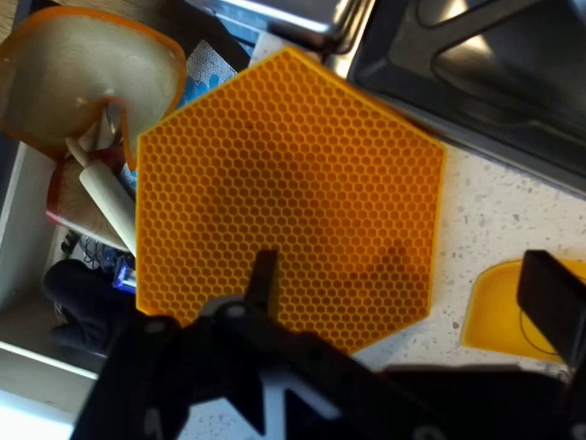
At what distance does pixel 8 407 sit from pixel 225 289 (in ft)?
2.873

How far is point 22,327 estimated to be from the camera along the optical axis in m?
0.911

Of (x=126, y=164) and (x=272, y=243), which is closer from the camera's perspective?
(x=272, y=243)

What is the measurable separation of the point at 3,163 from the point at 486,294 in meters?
0.809

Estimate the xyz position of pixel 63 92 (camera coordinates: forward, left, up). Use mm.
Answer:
(837, 418, 232)

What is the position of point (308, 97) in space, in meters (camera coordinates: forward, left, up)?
(0.223, -0.008, 0.061)

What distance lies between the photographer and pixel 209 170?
240mm

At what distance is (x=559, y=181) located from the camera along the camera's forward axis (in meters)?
0.228

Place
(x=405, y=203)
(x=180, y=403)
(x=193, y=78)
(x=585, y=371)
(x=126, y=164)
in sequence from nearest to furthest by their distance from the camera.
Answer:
(x=585, y=371) < (x=180, y=403) < (x=405, y=203) < (x=193, y=78) < (x=126, y=164)

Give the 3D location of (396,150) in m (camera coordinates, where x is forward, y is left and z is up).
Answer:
(0.231, -0.054, 0.036)

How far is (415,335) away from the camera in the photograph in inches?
10.40

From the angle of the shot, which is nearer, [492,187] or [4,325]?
[492,187]

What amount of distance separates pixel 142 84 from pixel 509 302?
751 millimetres

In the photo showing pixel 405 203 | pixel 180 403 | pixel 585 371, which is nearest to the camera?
pixel 585 371

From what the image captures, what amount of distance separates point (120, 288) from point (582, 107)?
84.4 cm

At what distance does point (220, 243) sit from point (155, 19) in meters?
0.975

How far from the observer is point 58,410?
92.0 centimetres

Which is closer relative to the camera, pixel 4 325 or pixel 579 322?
pixel 579 322

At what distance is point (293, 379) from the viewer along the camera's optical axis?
86 mm

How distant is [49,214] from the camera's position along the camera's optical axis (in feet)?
2.894

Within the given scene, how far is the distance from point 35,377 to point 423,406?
105.0 cm

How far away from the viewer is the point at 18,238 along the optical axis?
0.873 m

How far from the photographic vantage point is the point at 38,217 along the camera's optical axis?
909mm
